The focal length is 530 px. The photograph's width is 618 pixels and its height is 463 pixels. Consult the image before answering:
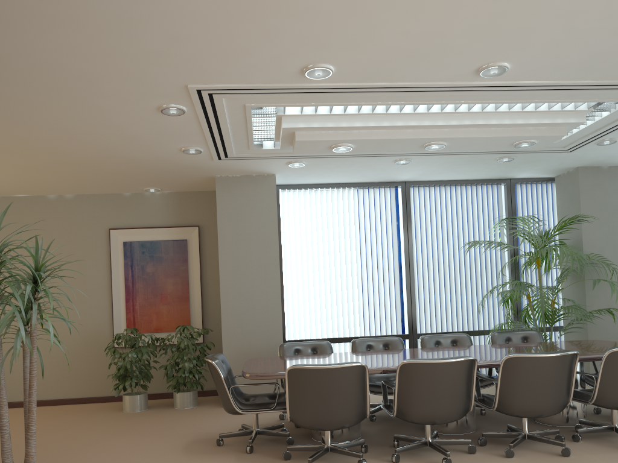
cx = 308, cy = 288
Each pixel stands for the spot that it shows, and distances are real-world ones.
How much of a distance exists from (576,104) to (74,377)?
23.5ft

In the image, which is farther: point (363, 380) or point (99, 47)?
point (363, 380)

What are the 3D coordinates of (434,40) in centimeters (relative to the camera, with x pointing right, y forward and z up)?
(84, 354, 165)

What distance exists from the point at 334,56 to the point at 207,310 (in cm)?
489

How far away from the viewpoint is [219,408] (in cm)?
689

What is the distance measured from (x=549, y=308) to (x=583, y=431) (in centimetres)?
382

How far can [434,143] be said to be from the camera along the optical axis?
5263 millimetres

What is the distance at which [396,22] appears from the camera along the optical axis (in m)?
3.28

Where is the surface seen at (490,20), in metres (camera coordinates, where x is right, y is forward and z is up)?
(1.13, 3.31, 1.67)

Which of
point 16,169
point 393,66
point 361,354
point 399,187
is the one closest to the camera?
point 393,66

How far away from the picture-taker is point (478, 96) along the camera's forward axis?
458 cm

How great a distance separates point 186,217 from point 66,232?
5.71 feet

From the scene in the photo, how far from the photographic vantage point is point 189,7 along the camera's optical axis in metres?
3.01

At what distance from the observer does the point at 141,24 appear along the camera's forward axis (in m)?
3.17

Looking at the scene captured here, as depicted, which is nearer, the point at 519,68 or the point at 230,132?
the point at 519,68

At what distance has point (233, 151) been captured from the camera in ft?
19.4

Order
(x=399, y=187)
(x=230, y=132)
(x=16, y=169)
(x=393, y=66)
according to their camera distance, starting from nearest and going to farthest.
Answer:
(x=393, y=66) → (x=230, y=132) → (x=16, y=169) → (x=399, y=187)

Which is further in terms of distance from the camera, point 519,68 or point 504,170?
point 504,170

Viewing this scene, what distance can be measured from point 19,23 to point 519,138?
4.37 m

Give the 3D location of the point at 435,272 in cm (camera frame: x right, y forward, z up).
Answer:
(190, 799, 23)

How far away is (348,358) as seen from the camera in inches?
209

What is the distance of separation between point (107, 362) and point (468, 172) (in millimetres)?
5837

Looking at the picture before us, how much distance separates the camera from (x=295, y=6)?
305cm
